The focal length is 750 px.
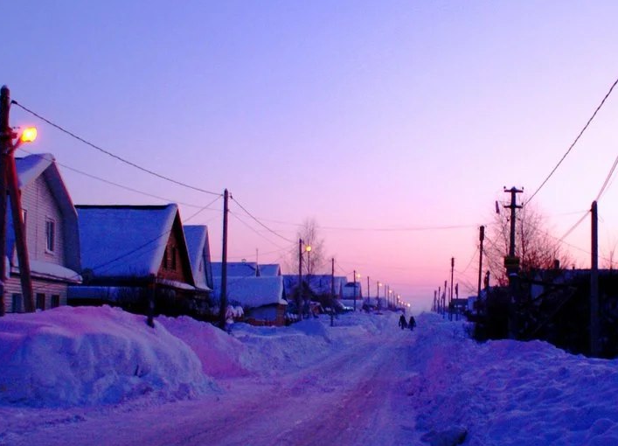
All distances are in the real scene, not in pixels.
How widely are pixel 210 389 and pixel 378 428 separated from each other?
5.94m

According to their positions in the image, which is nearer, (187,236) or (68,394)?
(68,394)

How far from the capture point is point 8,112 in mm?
18484

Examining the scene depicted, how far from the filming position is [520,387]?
1316 centimetres

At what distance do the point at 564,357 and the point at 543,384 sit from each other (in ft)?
17.0

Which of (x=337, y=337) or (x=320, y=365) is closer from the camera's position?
(x=320, y=365)

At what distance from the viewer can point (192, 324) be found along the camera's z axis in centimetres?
2431

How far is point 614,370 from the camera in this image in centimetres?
1186

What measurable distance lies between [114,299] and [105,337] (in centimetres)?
2036

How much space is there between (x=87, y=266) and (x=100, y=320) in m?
21.4

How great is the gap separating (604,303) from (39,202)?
2265 cm

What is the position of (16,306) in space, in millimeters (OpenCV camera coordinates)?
(-10039, 2914, 26324)

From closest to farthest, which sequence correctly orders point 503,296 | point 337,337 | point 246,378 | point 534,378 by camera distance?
point 534,378 → point 246,378 → point 503,296 → point 337,337

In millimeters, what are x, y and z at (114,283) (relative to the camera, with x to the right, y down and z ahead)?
(-9636, 3081, 37908)

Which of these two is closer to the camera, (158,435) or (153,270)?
(158,435)

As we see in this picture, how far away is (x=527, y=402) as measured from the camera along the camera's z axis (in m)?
11.6

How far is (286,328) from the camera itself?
4927cm

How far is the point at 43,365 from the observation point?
14479 millimetres

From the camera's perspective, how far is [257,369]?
78.4 feet

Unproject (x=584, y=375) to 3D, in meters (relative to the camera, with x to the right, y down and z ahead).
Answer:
(4.58, 2.53, 12.02)

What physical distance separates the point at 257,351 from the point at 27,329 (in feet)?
38.8

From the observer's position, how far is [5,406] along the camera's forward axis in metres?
13.4

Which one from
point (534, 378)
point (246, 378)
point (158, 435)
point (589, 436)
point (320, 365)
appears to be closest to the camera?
point (589, 436)
